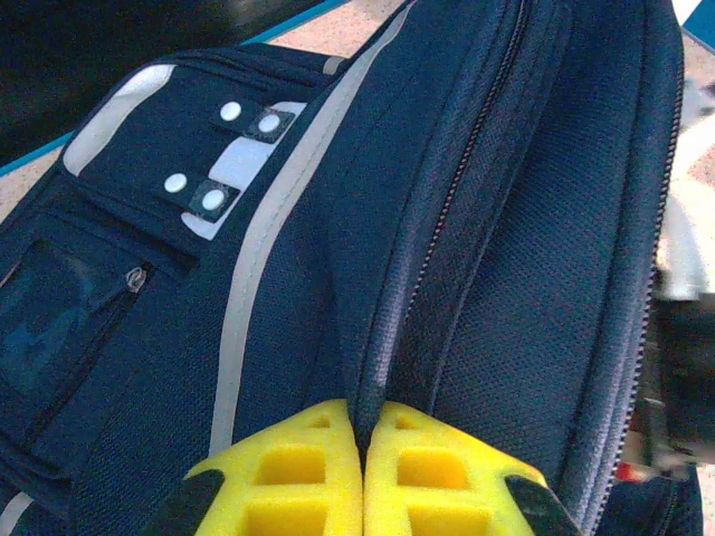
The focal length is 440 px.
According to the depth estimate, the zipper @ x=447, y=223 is 9 cm from the camera.
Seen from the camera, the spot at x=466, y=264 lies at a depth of 9 cm.
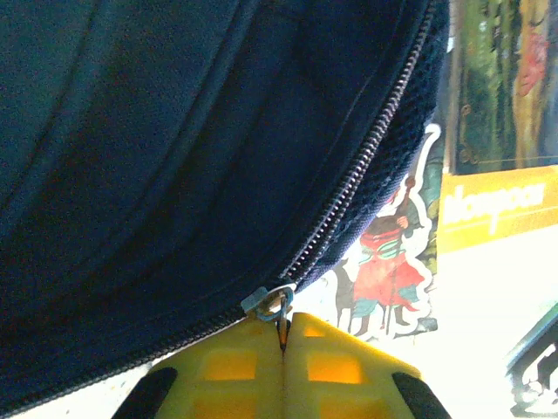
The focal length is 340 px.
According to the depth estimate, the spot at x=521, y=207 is 27 cm from the camera.
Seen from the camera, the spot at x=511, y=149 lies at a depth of 23 cm.
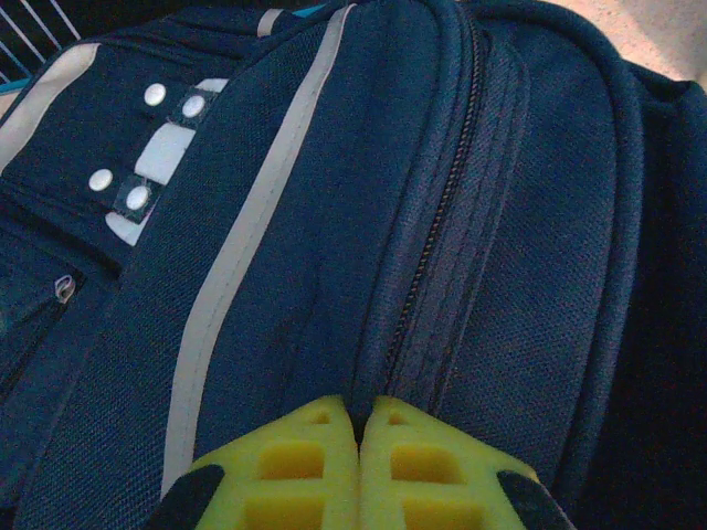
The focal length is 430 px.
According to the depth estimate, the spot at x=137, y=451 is 11 cm from the camera.
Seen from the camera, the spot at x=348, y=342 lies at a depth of 10 cm.
